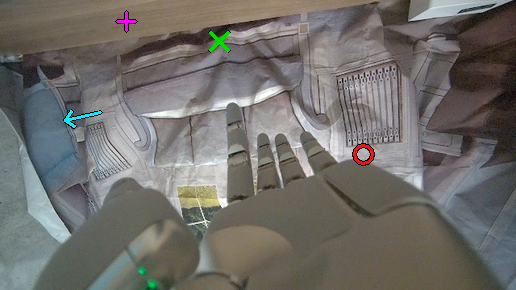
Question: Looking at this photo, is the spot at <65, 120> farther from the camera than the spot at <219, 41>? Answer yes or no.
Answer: yes

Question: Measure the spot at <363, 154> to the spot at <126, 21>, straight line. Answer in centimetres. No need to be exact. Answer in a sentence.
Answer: The vector from the spot at <363, 154> to the spot at <126, 21> has a length of 68 cm.

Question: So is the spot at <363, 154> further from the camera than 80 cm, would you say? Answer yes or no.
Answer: no

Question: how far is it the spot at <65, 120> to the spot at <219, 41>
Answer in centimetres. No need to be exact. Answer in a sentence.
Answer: distance from the spot at <65, 120> to the spot at <219, 41> is roughly 68 cm

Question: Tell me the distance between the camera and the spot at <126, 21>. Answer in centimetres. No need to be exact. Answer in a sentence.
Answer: The camera is separated from the spot at <126, 21> by 45 cm.

